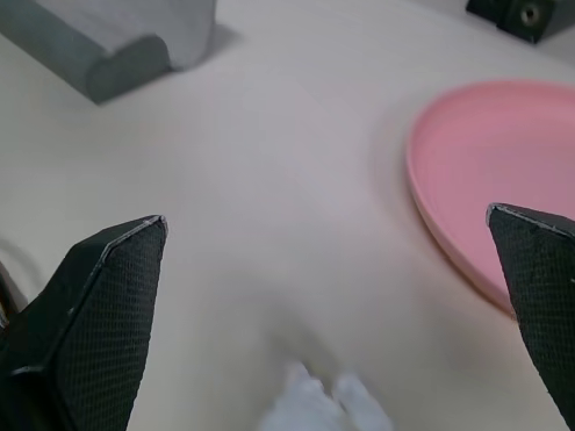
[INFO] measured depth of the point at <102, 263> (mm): 71
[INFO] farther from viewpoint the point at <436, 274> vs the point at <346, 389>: point at <436, 274>
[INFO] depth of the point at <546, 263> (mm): 81
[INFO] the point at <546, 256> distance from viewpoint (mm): 81
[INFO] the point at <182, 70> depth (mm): 315
